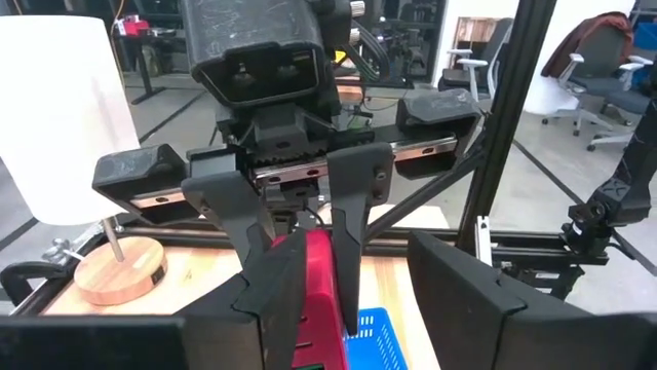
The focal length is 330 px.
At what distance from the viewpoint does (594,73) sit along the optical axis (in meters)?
3.639

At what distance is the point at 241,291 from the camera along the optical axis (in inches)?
2.59

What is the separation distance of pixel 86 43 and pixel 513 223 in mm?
2409

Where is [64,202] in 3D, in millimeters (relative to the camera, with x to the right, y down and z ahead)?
(-357, 19, 442)

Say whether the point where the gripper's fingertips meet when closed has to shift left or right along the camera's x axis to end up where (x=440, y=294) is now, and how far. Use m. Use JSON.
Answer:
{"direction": "right", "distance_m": 0.017}

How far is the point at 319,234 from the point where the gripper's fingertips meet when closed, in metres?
0.048

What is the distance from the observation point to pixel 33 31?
34.9 centimetres

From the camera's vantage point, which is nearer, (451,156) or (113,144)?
(451,156)

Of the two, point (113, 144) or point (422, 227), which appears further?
point (422, 227)

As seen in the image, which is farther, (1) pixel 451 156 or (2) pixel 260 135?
(1) pixel 451 156

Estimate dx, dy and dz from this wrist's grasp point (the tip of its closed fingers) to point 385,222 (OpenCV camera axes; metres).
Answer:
(0.095, 0.046, 0.525)

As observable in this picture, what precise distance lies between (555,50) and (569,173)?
169.3 centimetres

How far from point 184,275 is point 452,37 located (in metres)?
4.225

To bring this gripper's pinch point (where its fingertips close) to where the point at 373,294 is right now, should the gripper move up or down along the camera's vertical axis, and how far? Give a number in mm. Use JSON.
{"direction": "down", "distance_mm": 166}

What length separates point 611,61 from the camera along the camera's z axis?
3549 millimetres

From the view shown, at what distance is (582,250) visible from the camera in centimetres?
65.3

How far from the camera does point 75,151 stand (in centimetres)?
42.2

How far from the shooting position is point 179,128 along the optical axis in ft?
11.570

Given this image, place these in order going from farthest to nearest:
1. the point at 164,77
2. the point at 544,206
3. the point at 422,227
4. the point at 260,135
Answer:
the point at 164,77, the point at 544,206, the point at 422,227, the point at 260,135

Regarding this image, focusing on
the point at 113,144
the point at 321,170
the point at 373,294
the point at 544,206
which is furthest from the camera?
the point at 544,206

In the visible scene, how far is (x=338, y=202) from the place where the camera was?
0.148 meters

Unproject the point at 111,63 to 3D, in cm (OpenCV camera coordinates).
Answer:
(-28.7, -16.4, 43.2)

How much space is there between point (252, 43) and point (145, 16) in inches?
194.38

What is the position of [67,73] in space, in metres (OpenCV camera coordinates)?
(-0.305, -0.133, 0.381)

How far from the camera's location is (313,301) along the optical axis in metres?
0.115

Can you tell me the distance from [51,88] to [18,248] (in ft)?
7.376

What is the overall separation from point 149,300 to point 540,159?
3463 millimetres
